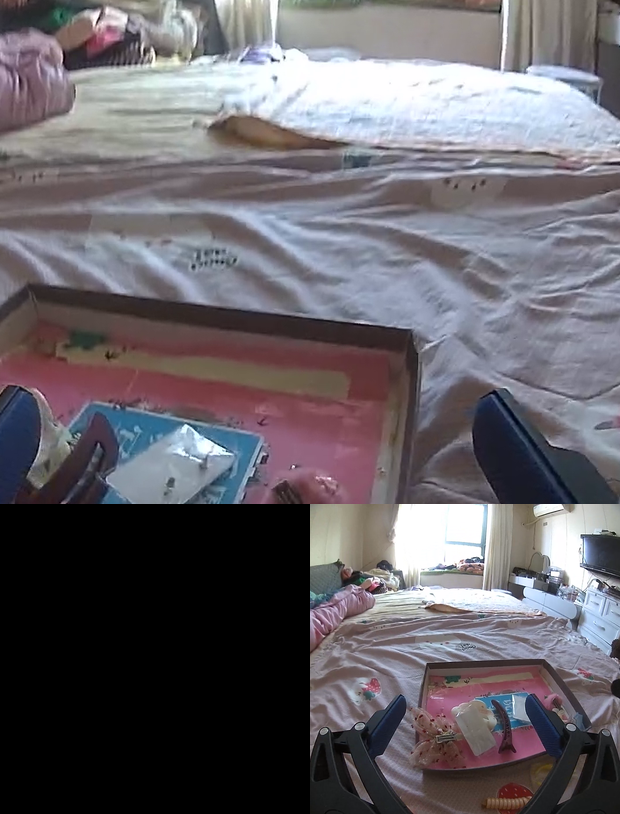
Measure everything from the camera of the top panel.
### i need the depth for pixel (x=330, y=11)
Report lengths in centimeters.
About 268.1 cm

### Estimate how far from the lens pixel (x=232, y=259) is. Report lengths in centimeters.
About 49.6 cm

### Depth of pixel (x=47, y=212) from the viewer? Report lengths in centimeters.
About 59.9 cm

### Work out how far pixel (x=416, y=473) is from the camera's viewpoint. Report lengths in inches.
About 10.8 in

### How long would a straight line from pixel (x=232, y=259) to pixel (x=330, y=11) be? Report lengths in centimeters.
About 254.5 cm

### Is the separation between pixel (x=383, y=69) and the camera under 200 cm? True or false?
True

